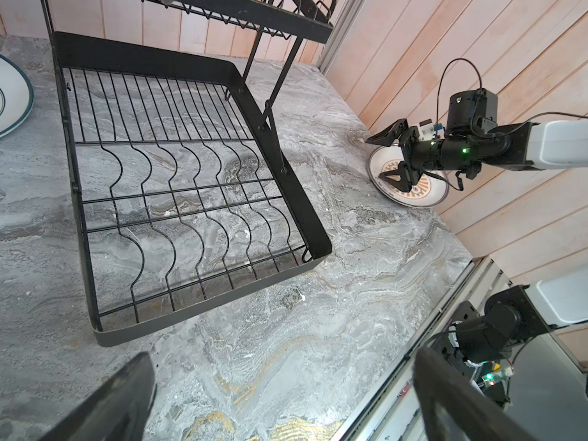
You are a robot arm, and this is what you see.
left or right of the jaws: the black dish rack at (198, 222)
Tell me briefly. -> left
What advance is still needed to bring the fingertips level with the black dish rack? Roughly is fine. Tell me briefly. -> Around 28 cm to go.
